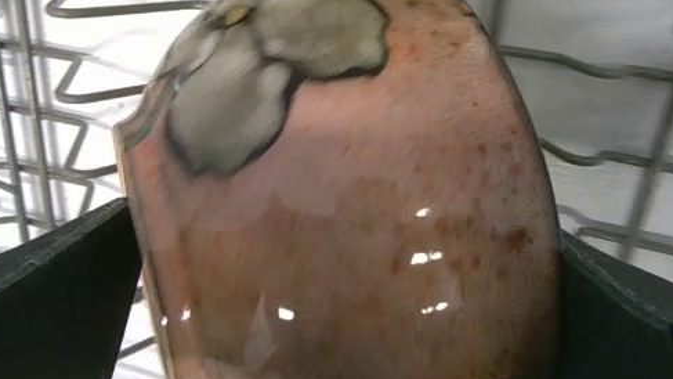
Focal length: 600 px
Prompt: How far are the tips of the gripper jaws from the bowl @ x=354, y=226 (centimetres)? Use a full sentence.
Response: The Euclidean distance from the gripper fingertips to the bowl is 5.3 centimeters.

